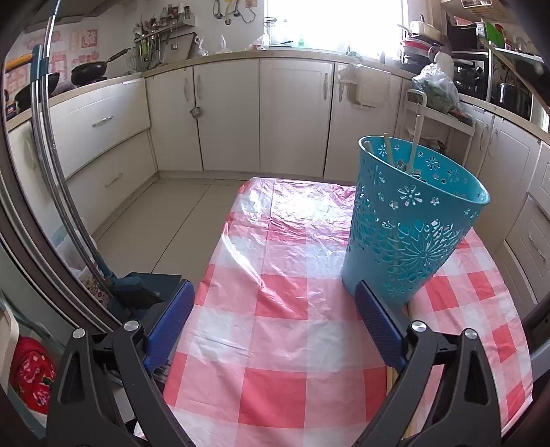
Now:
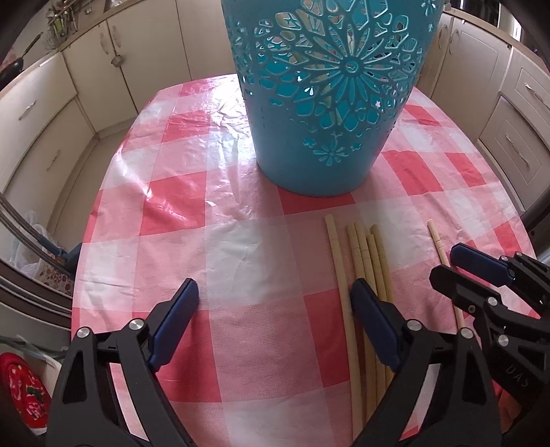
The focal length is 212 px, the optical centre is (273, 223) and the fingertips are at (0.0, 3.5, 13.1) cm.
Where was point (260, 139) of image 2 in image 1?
[355, 272]
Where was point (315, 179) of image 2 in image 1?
[381, 301]
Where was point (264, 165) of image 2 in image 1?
[348, 283]
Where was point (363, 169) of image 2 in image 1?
[409, 296]
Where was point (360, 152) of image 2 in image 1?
[411, 290]
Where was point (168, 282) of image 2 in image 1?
[279, 352]
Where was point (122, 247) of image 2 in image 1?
[237, 319]
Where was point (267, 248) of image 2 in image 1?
[346, 340]
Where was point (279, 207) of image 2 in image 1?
[355, 314]
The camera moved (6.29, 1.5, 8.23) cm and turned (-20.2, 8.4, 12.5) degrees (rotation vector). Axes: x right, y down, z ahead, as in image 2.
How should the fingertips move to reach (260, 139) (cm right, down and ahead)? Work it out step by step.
Same point in image 1: (355, 272)
Lens distortion: too large to triangulate
Depth by eye ≈ 13.1 cm
Right of the camera ≈ -0.9 cm
Down from the camera ≈ -5.5 cm
Offset = (right, down, depth) − fingertips = (-0.9, -5.5, 13.1) − (0.0, 3.5, 13.1) = (-0.9, -9.0, 0.0) cm
Between the fingers? no
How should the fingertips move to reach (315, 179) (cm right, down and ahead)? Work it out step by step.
Same point in image 1: (381, 301)
Lens distortion: too large to triangulate
Depth by eye ≈ 13.5 cm
Right of the camera ≈ 2.8 cm
Down from the camera ≈ -2.9 cm
Offset = (right, down, depth) − fingertips = (2.8, -2.9, 13.5) − (0.0, 3.5, 13.1) = (2.8, -6.4, 0.4) cm
Between the fingers? no
